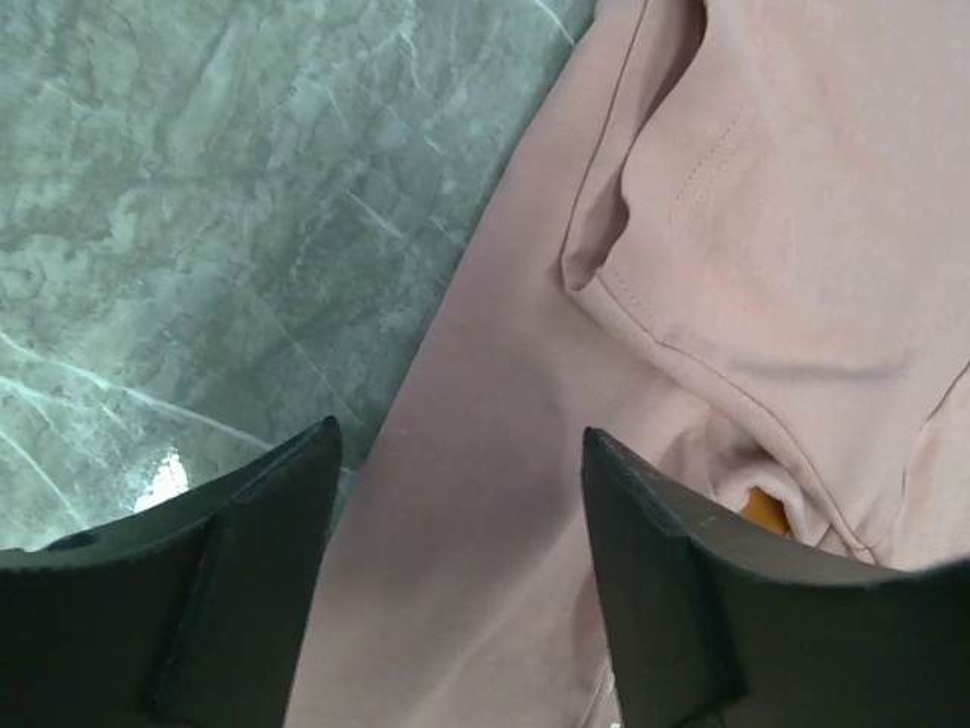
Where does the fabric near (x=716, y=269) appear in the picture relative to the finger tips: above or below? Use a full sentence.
The fabric near (x=716, y=269) appears above the finger tips in the picture.
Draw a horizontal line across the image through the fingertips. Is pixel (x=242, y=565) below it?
Yes.
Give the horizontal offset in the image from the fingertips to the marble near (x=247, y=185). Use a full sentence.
The sideways correction needed to align the end effector with the marble near (x=247, y=185) is 5.2 cm to the left.
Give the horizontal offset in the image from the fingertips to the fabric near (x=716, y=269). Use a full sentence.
The sideways correction needed to align the end effector with the fabric near (x=716, y=269) is 7.4 cm to the right.
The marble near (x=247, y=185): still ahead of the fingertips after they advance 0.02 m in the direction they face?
yes
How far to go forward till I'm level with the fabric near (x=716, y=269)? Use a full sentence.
For the fingertips to be even with the fabric near (x=716, y=269), the arm must advance 5.3 cm.
